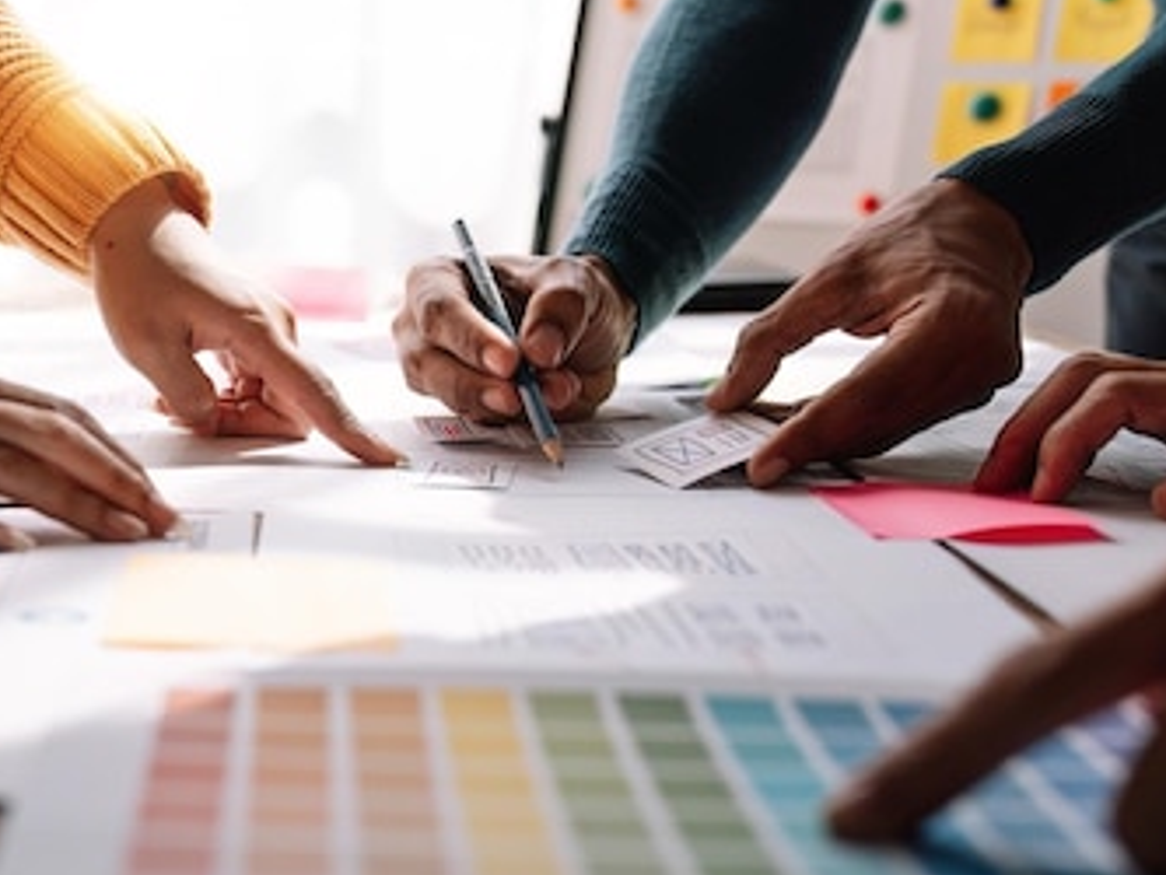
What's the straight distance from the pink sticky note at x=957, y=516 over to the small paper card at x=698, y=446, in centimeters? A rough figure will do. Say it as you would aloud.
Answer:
twelve centimetres
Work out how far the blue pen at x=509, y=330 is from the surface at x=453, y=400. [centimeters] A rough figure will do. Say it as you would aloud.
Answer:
four centimetres
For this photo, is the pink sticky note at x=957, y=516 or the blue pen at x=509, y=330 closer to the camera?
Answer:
the pink sticky note
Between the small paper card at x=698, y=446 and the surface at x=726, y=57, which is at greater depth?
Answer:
the surface at x=726, y=57
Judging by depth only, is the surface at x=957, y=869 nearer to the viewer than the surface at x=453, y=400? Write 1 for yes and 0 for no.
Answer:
1
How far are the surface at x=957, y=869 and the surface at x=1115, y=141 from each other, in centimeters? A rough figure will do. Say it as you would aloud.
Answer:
forty-three centimetres
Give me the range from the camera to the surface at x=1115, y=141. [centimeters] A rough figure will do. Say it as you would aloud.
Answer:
seventy-eight centimetres
